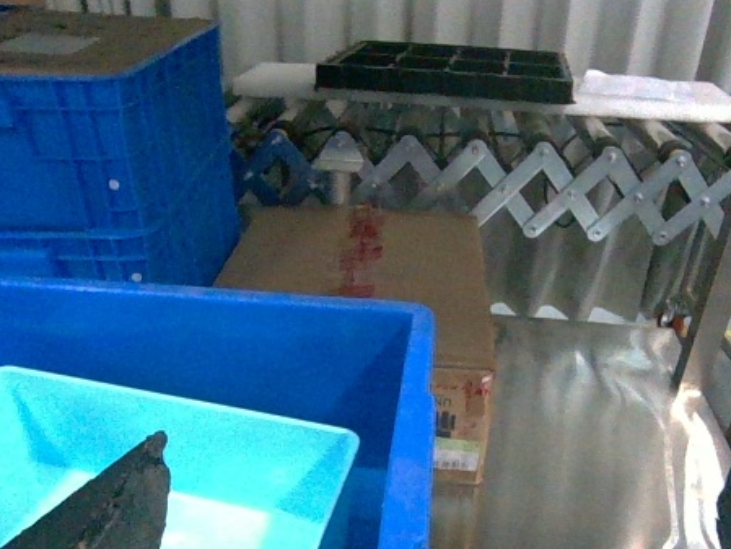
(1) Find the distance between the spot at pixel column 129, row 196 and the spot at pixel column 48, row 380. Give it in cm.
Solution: ~22.4 centimeters
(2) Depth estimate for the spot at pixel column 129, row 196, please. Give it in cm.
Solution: ~67.6 centimeters
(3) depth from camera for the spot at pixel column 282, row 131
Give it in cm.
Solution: ~112.9 centimeters
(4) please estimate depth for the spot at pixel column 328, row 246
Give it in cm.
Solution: ~98.7 centimeters
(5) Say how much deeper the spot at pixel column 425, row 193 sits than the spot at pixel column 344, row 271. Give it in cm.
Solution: ~19.1 centimeters
